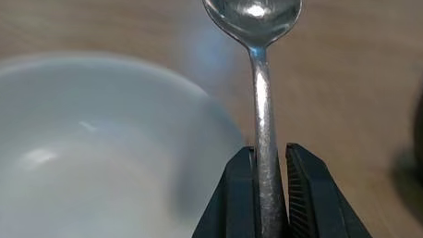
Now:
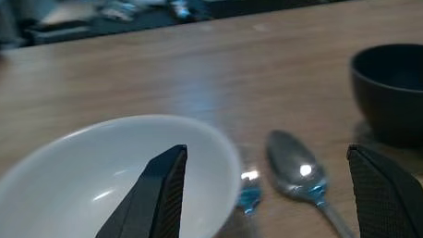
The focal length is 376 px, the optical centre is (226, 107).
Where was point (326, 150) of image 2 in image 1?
[351, 173]
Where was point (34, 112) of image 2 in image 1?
[24, 6]
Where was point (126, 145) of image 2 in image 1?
[113, 94]
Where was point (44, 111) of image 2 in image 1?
[36, 8]
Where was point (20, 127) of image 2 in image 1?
[2, 19]
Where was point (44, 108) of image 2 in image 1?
[38, 5]
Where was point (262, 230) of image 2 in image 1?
out of view
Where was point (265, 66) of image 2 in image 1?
[306, 36]
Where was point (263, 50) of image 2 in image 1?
[308, 16]
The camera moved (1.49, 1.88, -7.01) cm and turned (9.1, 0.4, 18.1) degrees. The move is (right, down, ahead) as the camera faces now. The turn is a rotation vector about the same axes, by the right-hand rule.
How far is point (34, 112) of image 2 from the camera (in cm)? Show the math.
Same point in image 1: (24, 6)
Lens distortion: small
With the camera's turn undone = (24, 6) rotated by (-9.1, -0.4, -18.1) degrees = (12, 133)
Shift in x = 12 − 34 = -22 px
Pixels from centre = 12 − 226 = -214 px
Depth = (focal length × move right − pixels from centre × move ahead) / shift = (376 × 1.49 − (-214) × (-7.01)) / (-22) = (560.24 − 1500.14) / (-22) = -939.9 / (-22) = 42.7 cm
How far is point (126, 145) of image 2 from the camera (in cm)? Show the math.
Same point in image 1: (113, 94)
Lens distortion: small
With the camera's turn undone = (113, 94) rotated by (-9.1, -0.4, -18.1) degrees = (120, 190)
Shift in y = 190 − 145 = 45 px
Pixels from centre = 190 − 107 = 83 px
Depth = (focal length × move down − pixels from centre × move ahead) / shift = (376 × 1.88 − 83 × (-7.01)) / 45 = (706.88 − (-581.83)) / 45 = 1288.71 / 45 = 28.6 cm
